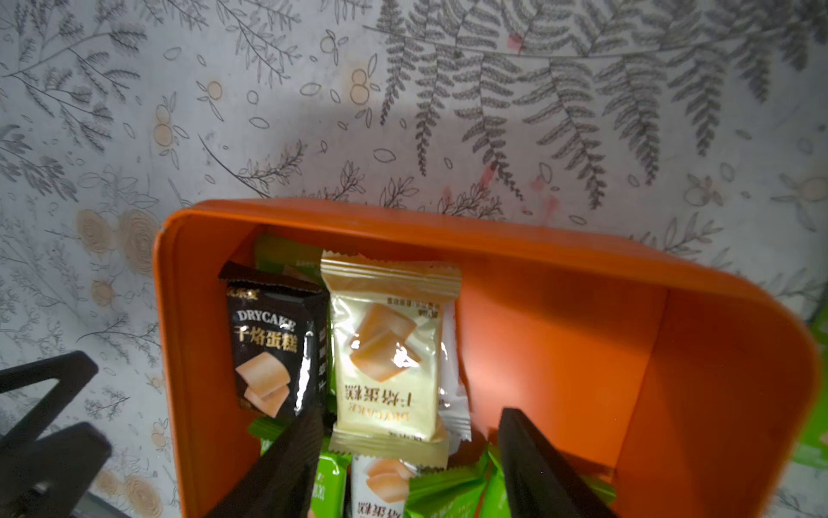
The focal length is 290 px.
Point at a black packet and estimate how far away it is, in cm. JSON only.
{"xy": [277, 306], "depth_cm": 12.2}
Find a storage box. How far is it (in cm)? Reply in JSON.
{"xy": [648, 357], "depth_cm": 11.9}
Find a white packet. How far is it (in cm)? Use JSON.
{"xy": [381, 477], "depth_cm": 14.4}
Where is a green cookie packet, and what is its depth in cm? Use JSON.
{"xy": [444, 493], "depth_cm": 12.5}
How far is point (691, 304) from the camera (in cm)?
9.8
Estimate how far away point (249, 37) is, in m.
0.134
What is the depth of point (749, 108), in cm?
9.9
